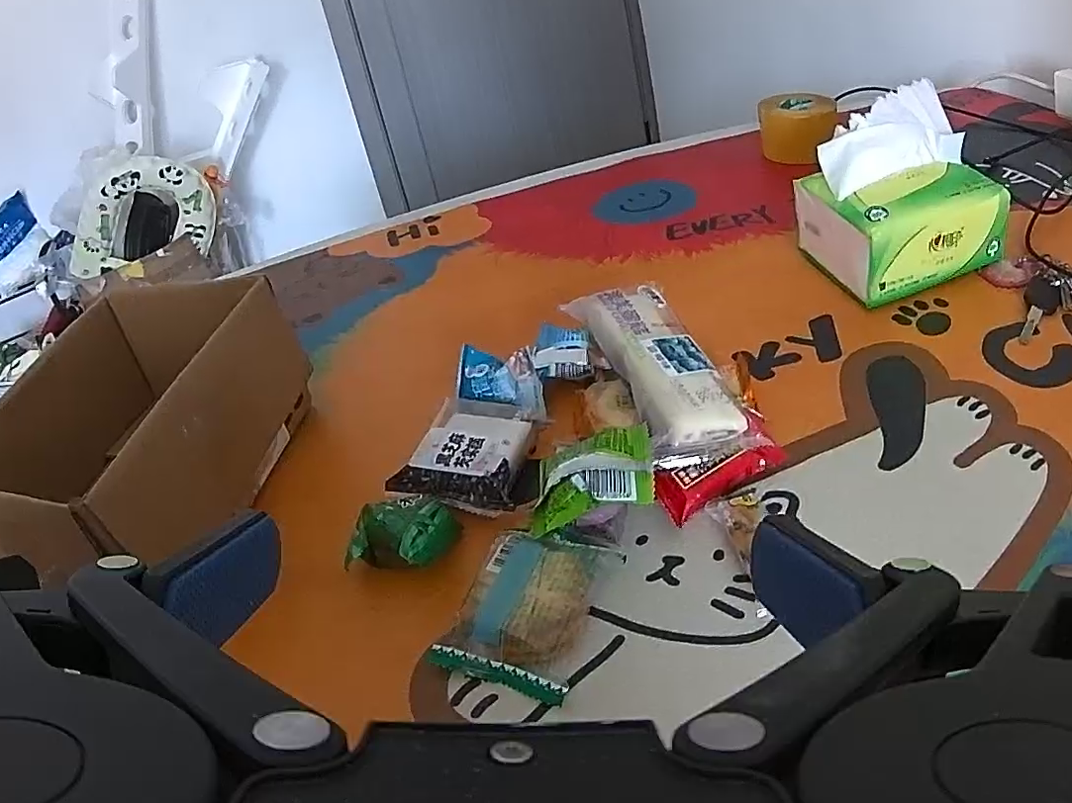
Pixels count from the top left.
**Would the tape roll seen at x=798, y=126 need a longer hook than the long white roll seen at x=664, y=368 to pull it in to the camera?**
yes

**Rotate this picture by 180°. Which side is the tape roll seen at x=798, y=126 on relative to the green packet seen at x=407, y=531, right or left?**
left

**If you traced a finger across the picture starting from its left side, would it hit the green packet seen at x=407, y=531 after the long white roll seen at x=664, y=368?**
no

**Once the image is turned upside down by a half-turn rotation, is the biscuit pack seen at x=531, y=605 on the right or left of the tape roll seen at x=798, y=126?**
right

